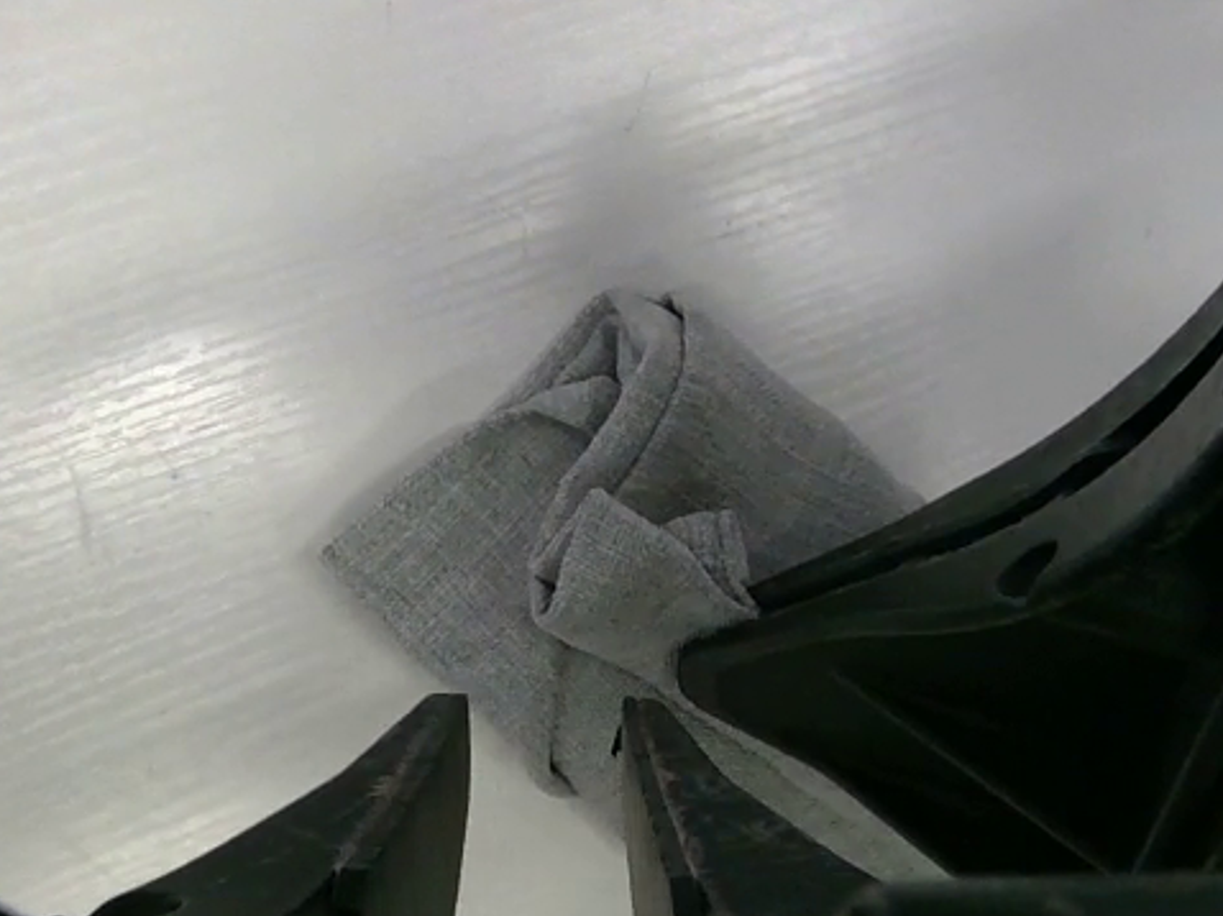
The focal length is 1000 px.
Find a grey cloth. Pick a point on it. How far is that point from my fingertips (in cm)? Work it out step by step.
Where the fingertips would meet: at (543, 714), depth ≈ 14.9 cm
Grey cloth: at (594, 528), depth ≈ 16.3 cm
Ahead = object depth - fingertip depth = 16.3 - 14.9 = 1.4 cm
Right of the fingertips ≈ 0.8 cm
Down from the fingertips ≈ -2.9 cm
Distance = sqrt(ahead^2 + right^2 + down^2) = sqrt(1.4^2 + 0.8^2 + (-2.9)^2) = 3.3 cm
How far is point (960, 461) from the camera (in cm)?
21.8
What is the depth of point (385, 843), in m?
0.09
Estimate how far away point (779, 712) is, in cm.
16.3
